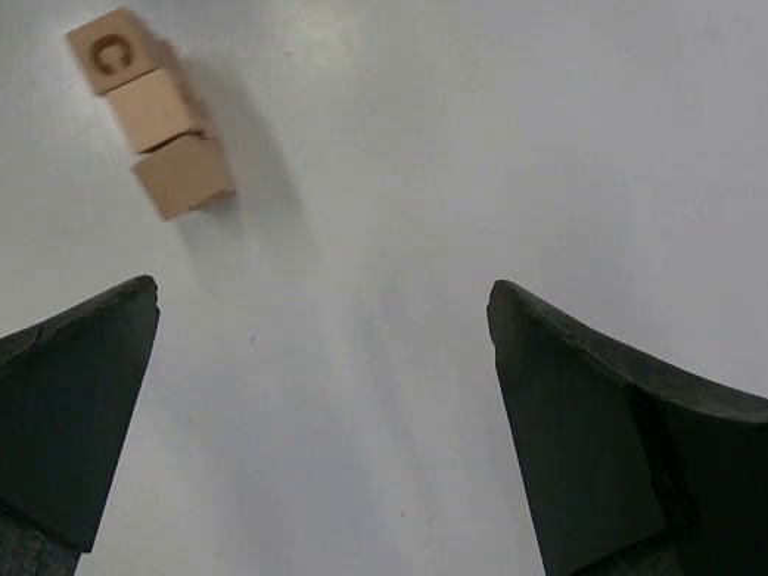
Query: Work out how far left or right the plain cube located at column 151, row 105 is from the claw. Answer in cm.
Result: 8.1 cm left.
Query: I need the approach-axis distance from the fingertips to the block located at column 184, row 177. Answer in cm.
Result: Approximately 10.7 cm.
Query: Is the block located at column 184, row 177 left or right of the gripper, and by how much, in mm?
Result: 69 mm left.
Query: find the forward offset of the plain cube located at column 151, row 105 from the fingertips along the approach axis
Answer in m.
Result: Approximately 0.123 m.
